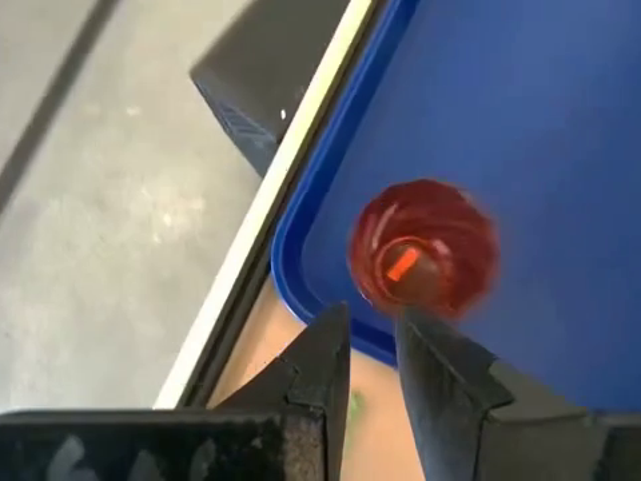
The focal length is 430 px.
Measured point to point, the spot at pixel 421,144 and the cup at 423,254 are 187 millimetres apart.
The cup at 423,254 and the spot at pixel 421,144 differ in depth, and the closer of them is the cup at 423,254.
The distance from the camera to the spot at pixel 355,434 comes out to 363 millimetres.
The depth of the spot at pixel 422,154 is 414 millimetres.
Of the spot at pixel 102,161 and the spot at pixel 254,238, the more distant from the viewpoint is the spot at pixel 102,161.
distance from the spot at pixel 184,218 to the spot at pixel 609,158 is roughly 1264 millimetres
